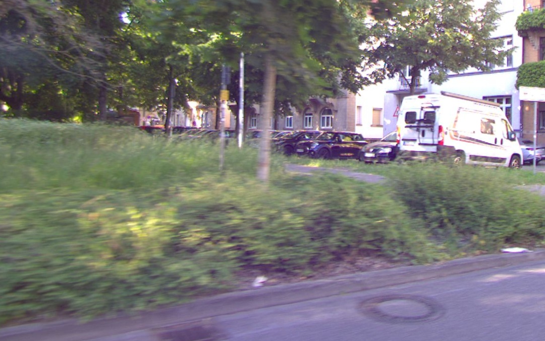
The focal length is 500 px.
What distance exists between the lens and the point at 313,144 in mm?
22136

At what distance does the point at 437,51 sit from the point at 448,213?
1610 centimetres

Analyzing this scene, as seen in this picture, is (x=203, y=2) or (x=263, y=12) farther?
(x=203, y=2)

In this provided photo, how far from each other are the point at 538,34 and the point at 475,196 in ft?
84.7

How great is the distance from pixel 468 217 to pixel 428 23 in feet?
49.1

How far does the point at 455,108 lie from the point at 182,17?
462 inches

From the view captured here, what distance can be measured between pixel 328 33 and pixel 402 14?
1038mm

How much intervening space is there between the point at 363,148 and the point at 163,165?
9957 millimetres

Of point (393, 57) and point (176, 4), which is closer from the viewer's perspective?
point (176, 4)

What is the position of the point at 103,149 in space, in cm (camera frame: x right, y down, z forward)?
(-381, -48, 1199)

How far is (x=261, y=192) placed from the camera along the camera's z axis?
17.3 feet

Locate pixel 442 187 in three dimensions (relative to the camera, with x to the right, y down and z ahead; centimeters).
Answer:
(244, 25, 692)

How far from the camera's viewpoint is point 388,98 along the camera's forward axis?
3848 centimetres

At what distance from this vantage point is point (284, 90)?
22.3 feet

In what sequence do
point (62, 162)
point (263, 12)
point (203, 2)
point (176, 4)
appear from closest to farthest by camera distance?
1. point (263, 12)
2. point (203, 2)
3. point (176, 4)
4. point (62, 162)

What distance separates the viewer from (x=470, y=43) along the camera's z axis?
836 inches

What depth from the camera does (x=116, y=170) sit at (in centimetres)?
991

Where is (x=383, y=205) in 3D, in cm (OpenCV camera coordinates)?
(125, 38, 550)

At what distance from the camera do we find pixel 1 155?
33.7ft

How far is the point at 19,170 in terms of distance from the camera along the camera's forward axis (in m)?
10.3

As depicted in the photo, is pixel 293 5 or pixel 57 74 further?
pixel 57 74

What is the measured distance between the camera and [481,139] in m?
16.5

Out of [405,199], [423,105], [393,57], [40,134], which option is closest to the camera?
[405,199]
